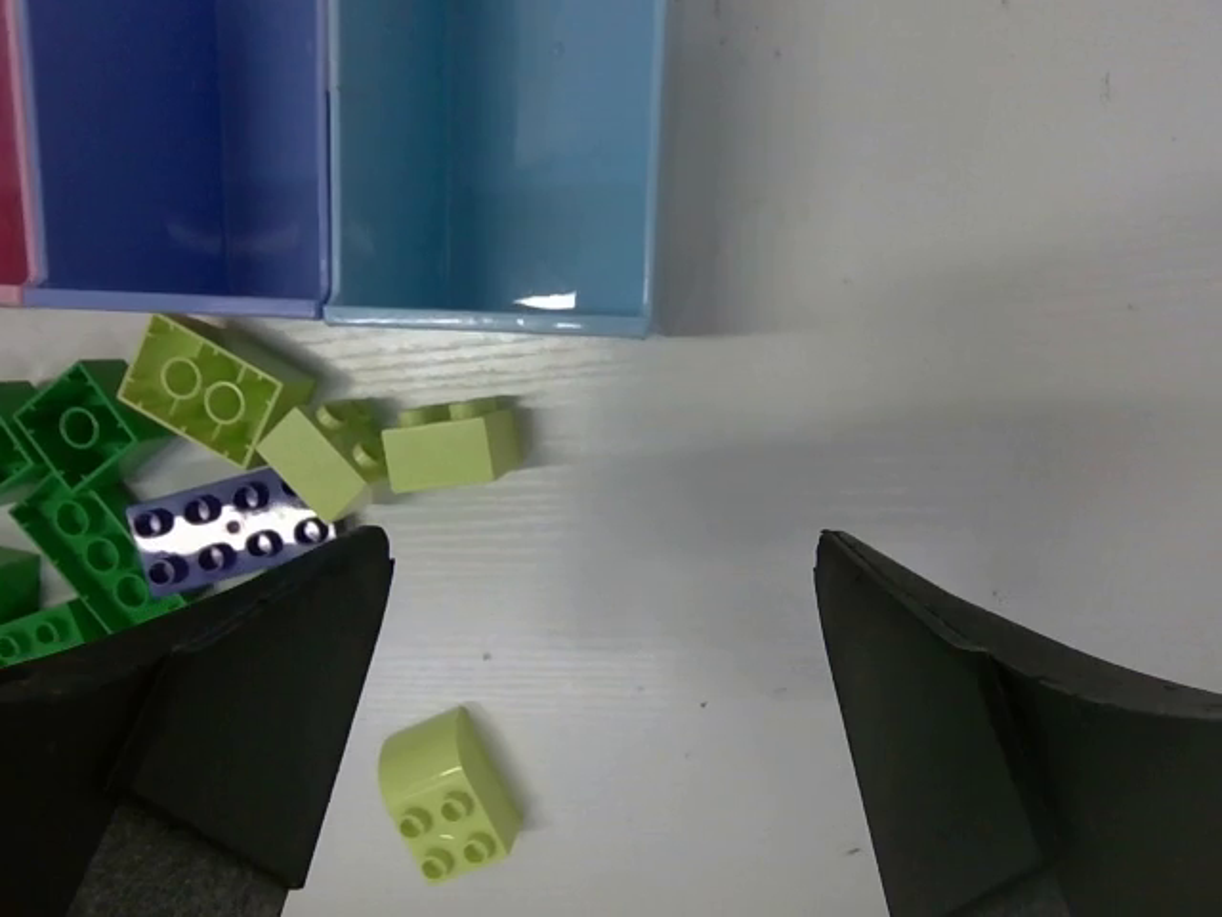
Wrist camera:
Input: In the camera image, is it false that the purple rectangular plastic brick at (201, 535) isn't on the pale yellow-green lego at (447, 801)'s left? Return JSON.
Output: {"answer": "yes"}
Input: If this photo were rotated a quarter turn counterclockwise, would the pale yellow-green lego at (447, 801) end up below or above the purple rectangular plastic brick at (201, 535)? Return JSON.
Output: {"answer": "above"}
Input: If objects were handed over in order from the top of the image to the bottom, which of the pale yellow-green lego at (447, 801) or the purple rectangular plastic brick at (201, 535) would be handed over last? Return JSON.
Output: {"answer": "the pale yellow-green lego"}
